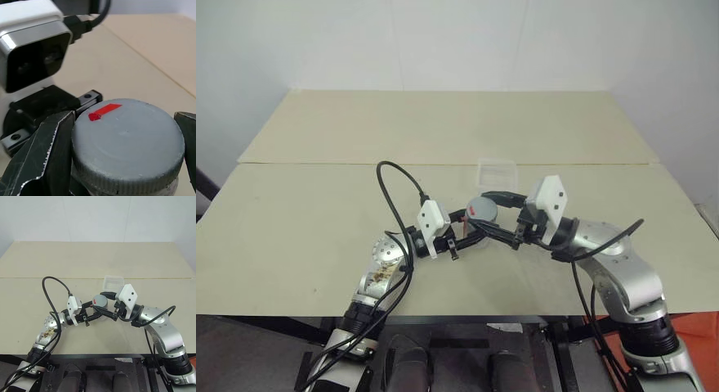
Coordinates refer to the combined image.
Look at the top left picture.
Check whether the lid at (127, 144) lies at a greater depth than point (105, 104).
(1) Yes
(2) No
(2) No

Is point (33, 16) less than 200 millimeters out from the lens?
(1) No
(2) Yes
(2) Yes

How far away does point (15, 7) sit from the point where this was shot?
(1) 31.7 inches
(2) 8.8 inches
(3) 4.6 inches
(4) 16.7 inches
(3) 4.6 inches

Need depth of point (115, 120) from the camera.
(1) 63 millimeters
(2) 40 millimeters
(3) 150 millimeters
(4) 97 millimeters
(4) 97 millimeters

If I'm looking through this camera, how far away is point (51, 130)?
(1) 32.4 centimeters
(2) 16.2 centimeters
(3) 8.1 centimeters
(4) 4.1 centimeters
(3) 8.1 centimeters

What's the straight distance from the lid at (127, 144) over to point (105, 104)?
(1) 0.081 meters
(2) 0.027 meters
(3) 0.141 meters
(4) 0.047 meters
(2) 0.027 meters

